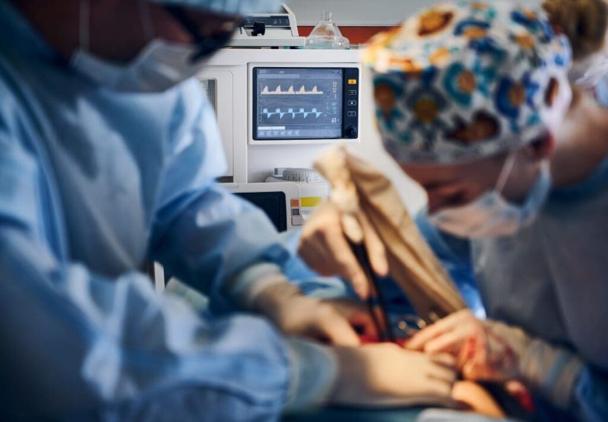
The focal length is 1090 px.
### In this image, is the beige surgical glove at [503, 354] over 3 ft away from the camera?
Yes.

### what depth is the eyeglasses at
Measure in feet. No need to be exact.
Approx. 4 ft.

### Tell me the distance from the camera to the white face mask at [496, 209]. Measure in feet. No need to be exact.
Approx. 4 ft.

### Depth to the gown sleeve cuff at [310, 373], please. Measure in feet. No need to be exact.
Approx. 4 ft.

